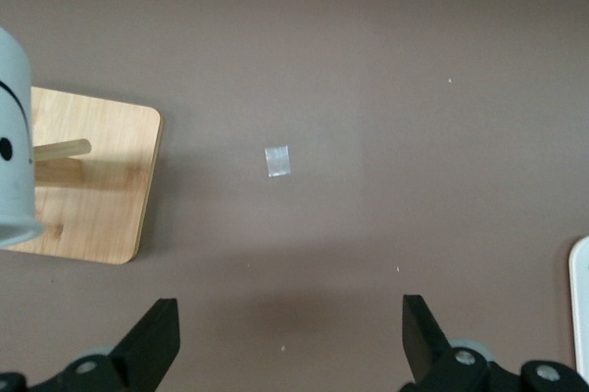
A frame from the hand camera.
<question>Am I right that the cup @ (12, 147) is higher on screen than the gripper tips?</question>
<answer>Yes</answer>
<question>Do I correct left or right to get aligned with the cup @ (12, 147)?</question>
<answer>Left</answer>
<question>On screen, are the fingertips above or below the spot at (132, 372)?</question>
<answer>Above</answer>
